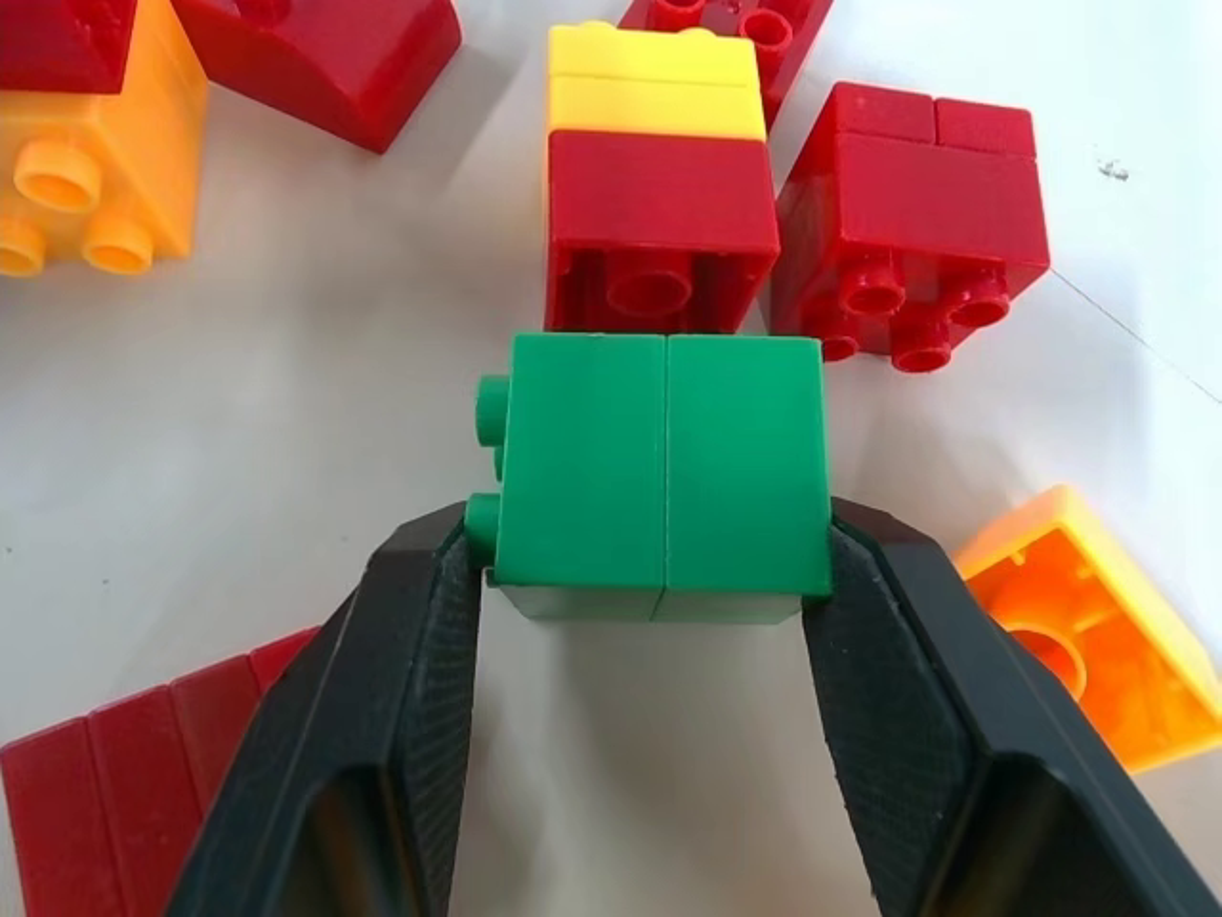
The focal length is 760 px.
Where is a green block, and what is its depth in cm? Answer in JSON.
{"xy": [575, 421], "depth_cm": 8.6}
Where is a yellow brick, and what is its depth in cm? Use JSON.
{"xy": [596, 48], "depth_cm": 10.8}
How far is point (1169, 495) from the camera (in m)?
0.13
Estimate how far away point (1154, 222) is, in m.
0.15
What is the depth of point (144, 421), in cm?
11.8
